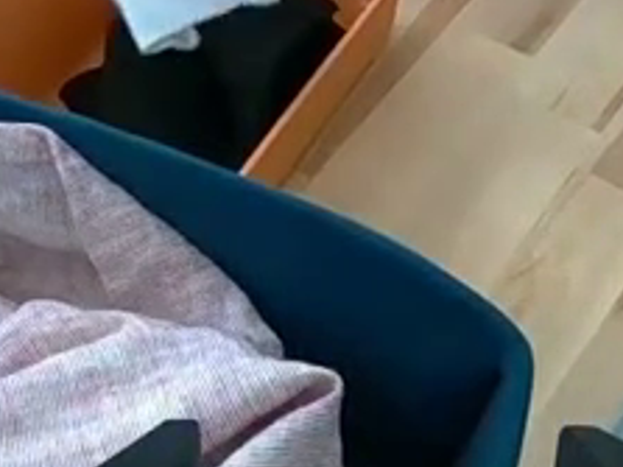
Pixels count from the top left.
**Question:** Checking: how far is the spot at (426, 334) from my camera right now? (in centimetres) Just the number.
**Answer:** 22.7

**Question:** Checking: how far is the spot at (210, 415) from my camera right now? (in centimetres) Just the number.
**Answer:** 19.6

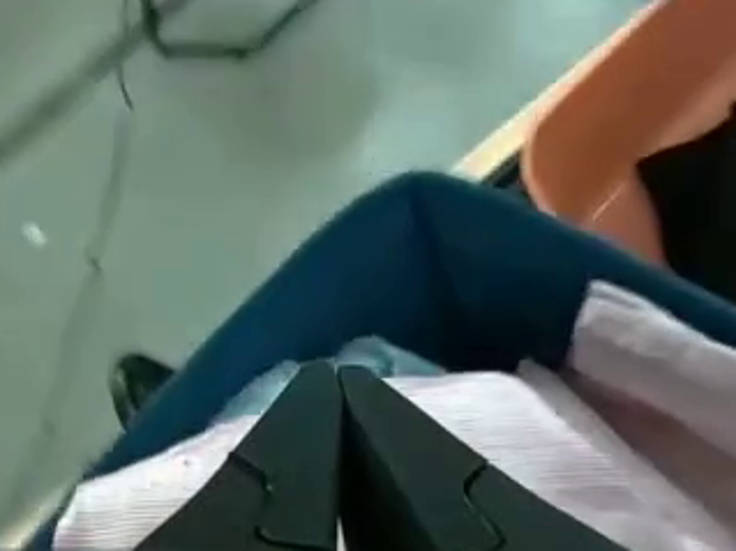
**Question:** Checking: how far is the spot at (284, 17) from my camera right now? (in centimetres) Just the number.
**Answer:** 159.5

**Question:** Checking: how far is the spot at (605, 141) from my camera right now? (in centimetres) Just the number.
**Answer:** 33.2

